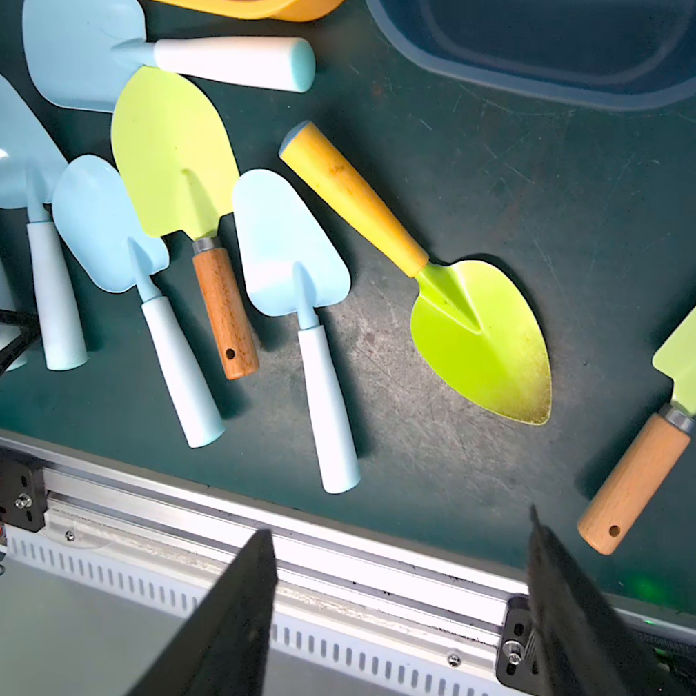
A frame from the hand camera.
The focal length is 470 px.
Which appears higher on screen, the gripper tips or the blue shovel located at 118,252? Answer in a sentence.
In the shot, the blue shovel located at 118,252 appears higher than the gripper tips.

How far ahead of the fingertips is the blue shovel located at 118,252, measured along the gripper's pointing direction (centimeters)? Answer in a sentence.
The approach depth from the fingertips to the blue shovel located at 118,252 is about 24.3 cm.

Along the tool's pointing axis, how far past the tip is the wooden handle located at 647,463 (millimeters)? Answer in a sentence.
The axial distance from the jaws to the wooden handle located at 647,463 is 138 mm.

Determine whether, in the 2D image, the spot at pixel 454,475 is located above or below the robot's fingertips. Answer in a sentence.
In the 2D image, the spot at pixel 454,475 is above the robot's fingertips.

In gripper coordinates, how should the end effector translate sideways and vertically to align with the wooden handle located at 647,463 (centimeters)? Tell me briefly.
Shift 14.0 cm right and 10.8 cm down.

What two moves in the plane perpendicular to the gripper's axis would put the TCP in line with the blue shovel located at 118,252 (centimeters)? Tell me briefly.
Move the gripper 19.9 cm left and 3.0 cm down.

